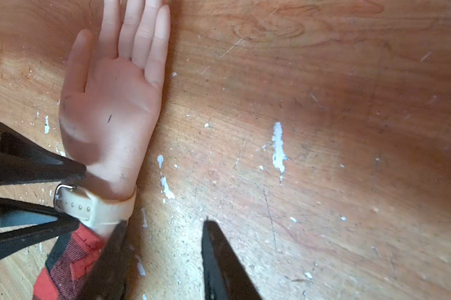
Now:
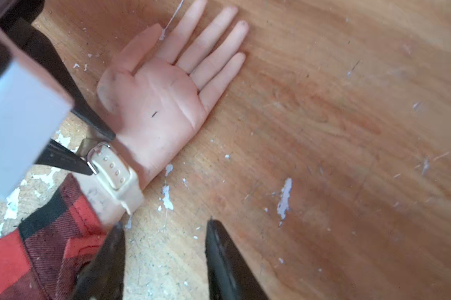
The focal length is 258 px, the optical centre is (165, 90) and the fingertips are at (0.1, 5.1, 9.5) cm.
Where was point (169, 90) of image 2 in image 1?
[115, 86]
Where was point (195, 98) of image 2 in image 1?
[141, 80]
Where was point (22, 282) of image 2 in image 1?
out of view
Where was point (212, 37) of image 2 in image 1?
[135, 7]
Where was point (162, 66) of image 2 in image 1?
[105, 66]
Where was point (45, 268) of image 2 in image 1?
[67, 290]
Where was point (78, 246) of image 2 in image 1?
[83, 265]
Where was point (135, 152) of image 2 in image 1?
[100, 169]
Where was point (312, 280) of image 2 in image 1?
[336, 233]
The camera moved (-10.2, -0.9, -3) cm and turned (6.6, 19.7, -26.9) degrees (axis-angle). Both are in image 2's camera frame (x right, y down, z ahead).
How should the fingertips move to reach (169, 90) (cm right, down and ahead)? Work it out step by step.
Same point in image 1: (115, 86)
Lens distortion: small
Without the rotation = (115, 86) rotated by (-6.6, -19.7, 26.9) degrees = (17, 69)
Disparity in x = 17 − 169 = -152 px
Pixels from centre = 17 − 165 = -148 px
Depth = (focal length × move right − pixels from centre × move ahead) ÷ disparity = (258 × (-10.2) − (-148) × (-3)) ÷ (-152) = (-2631.6 − 444) ÷ (-152) = -3075.6 ÷ (-152) = 20.2 cm
Right of the camera = (x − centre x) × depth ÷ focal length = (169 − 165) × 20.2 ÷ 258 = 0.3 cm
Down from the camera = (y − centre y) × depth ÷ focal length = (90 − 90) × 20.2 ÷ 258 = 0.0 cm
From the fingertips = (right, down, depth) − fingertips = (0.3, 0.0, 20.2) − (0.1, 5.1, 9.5) = (0.2, -5.1, 10.7) cm
Between the fingers? no
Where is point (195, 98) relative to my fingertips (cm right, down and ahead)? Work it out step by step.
Same point in image 1: (141, 80)
Lens distortion: small
Without the rotation = (141, 80) rotated by (-6.6, -19.7, 26.9) degrees = (49, 77)
Disparity in x = 49 − 195 = -146 px
Pixels from centre = 49 − 165 = -116 px
Depth = (focal length × move right − pixels from centre × move ahead) ÷ disparity = (258 × (-10.2) − (-116) × (-3)) ÷ (-146) = (-2631.6 − 348) ÷ (-146) = -2979.6 ÷ (-146) = 20.4 cm
Right of the camera = (x − centre x) × depth ÷ focal length = (195 − 165) × 20.4 ÷ 258 = 2.4 cm
Down from the camera = (y − centre y) × depth ÷ focal length = (98 − 90) × 20.4 ÷ 258 = 0.6 cm
From the fingertips = (right, down, depth) − fingertips = (2.4, 0.6, 20.4) − (0.1, 5.1, 9.5) = (2.3, -4.5, 10.9) cm
Between the fingers? no
